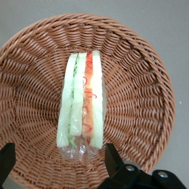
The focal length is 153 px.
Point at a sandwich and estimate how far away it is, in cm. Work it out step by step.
Location: (82, 103)
Opposite edges: (61, 98), (102, 99)
Size in the image = sqrt((102 - 61)^2 + (99 - 98)^2) = 41 px
Physical size: about 5.0 cm
Depth = focal length * physical size / size in the image = 153 * 5.0 / 41 = 18.7 cm
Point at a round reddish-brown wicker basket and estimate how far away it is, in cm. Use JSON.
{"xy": [16, 98], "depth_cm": 27.0}
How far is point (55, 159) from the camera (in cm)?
28.4
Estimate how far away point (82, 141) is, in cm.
15.8
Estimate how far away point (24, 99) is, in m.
0.269
